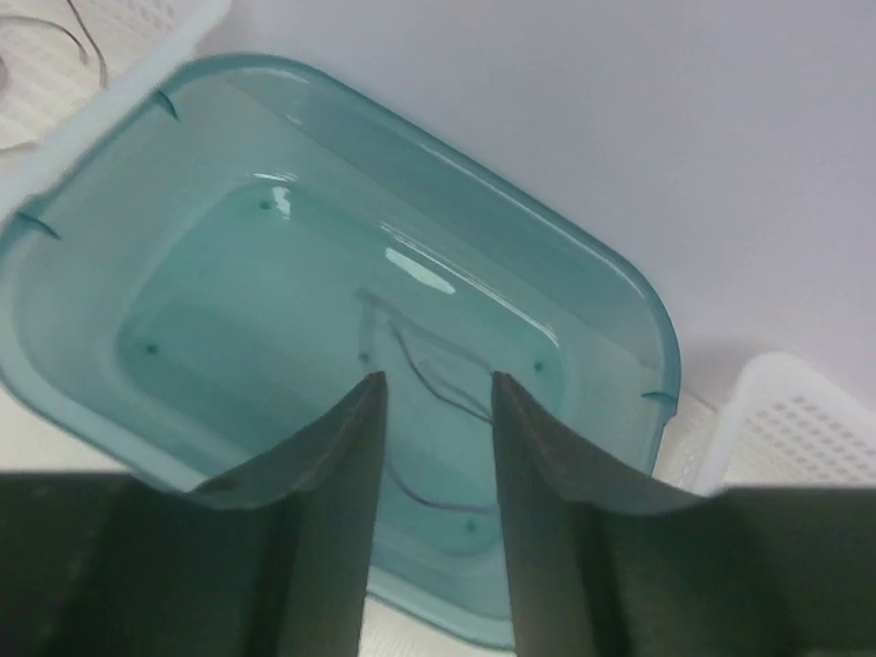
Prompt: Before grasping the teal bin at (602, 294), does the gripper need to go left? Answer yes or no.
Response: No

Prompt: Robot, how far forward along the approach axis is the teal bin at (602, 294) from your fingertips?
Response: 0.179 meters

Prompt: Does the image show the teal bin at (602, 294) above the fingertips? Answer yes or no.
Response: Yes

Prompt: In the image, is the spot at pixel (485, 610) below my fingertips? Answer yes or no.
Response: Yes

